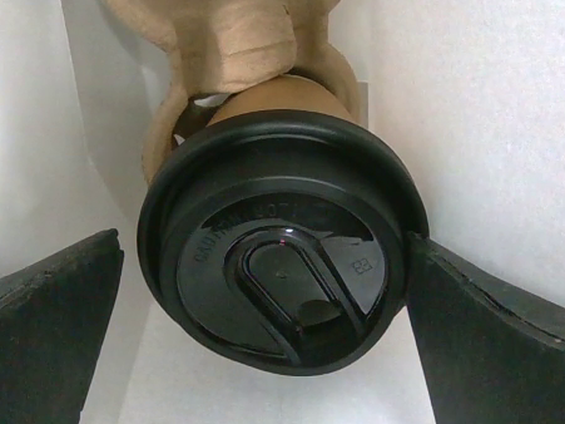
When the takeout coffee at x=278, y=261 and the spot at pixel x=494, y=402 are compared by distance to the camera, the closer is the spot at pixel x=494, y=402.
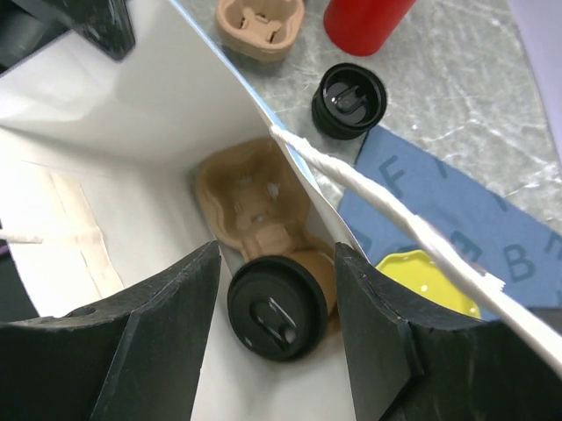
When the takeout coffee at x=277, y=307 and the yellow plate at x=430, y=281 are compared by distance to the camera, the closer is the takeout coffee.
